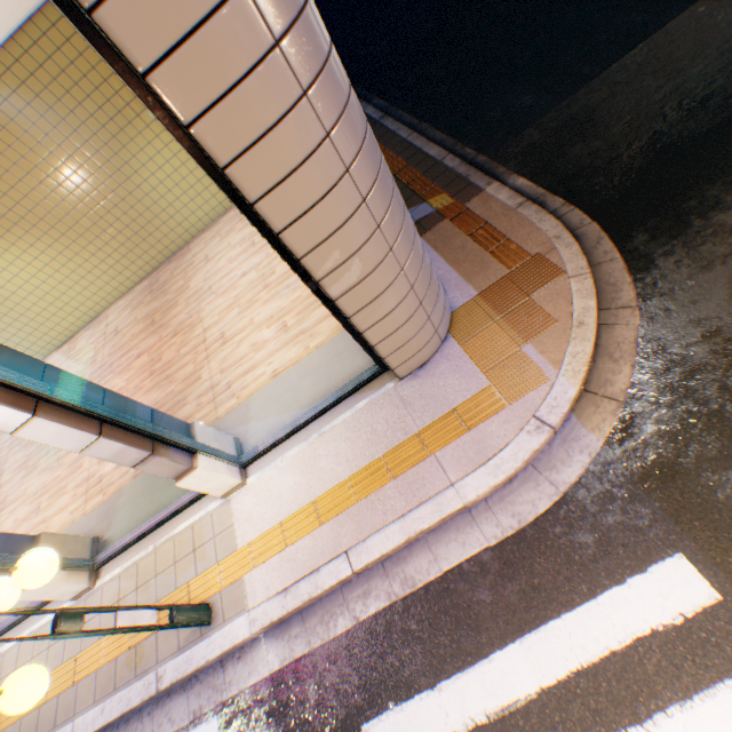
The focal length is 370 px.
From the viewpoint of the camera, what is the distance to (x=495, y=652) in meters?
3.18

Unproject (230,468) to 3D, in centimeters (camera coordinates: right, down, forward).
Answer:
(-182, 137, 491)

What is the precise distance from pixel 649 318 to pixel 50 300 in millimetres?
12518

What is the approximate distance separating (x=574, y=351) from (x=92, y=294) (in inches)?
445

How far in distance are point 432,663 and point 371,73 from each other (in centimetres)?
1290

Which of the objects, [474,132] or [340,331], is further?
[474,132]

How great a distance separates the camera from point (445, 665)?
10.8 feet

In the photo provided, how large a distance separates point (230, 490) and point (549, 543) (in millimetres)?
3896

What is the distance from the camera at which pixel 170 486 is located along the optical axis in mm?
5691

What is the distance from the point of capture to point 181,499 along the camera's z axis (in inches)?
215

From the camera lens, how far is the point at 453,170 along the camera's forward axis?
245 inches

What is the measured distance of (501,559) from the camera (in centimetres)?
348

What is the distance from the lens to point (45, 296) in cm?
934

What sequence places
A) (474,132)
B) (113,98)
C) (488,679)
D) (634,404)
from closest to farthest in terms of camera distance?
(488,679)
(634,404)
(474,132)
(113,98)

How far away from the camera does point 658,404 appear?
350cm

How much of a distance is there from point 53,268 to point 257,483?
27.6 ft

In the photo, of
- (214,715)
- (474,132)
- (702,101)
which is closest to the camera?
(214,715)

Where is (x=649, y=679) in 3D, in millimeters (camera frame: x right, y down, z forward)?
(2097, 2325, 2711)

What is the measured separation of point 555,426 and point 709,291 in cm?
215

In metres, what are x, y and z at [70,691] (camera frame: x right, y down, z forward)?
(-3.82, 4.20, 4.72)

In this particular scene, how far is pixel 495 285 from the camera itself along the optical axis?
186 inches

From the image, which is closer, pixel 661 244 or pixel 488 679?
pixel 488 679

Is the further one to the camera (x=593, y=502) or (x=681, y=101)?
(x=681, y=101)
